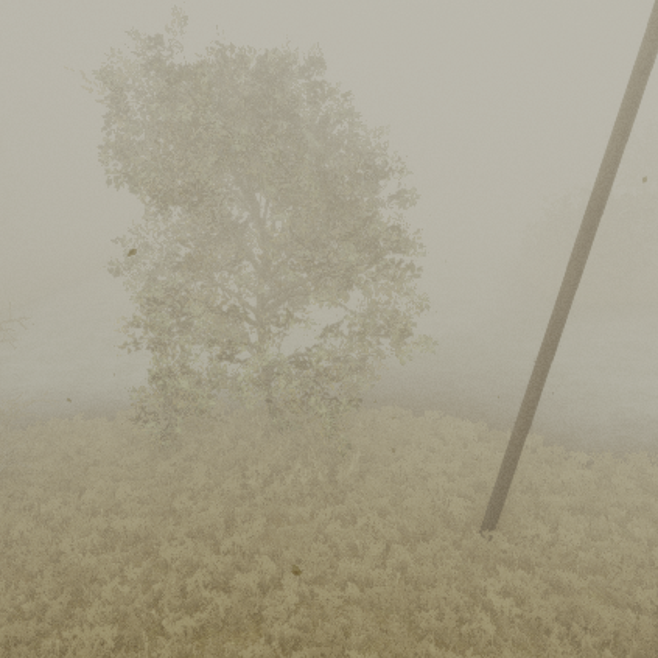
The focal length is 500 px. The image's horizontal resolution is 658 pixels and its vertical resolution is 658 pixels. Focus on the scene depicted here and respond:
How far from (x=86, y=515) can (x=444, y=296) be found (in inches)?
1025

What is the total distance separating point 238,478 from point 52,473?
5090 mm

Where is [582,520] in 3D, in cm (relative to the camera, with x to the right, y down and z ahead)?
(548, 412, 1165)

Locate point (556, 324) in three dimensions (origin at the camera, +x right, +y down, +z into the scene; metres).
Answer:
(3.73, -0.11, 8.57)

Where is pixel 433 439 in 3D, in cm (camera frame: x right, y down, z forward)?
(298, 316, 1504)

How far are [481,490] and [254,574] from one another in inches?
245

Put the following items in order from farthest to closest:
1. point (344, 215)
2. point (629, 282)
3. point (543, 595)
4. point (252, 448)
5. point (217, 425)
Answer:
point (629, 282) > point (217, 425) > point (252, 448) > point (344, 215) > point (543, 595)

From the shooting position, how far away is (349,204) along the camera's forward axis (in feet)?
40.8

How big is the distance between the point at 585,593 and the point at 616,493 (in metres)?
4.50

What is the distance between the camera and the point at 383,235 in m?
12.3

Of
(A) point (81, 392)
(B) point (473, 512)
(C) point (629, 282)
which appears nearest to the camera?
(B) point (473, 512)

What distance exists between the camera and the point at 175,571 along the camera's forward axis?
993cm

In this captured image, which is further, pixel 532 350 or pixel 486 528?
pixel 532 350

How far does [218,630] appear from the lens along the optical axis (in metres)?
9.38

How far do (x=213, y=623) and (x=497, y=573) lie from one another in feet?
18.5

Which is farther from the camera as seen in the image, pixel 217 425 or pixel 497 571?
pixel 217 425

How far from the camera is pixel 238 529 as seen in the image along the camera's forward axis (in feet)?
37.2

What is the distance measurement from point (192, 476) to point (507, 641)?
8059mm

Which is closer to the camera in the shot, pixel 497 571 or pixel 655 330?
pixel 497 571

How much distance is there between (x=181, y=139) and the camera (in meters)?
11.7

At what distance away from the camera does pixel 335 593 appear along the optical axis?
933 centimetres

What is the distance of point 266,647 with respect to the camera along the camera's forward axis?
8550mm
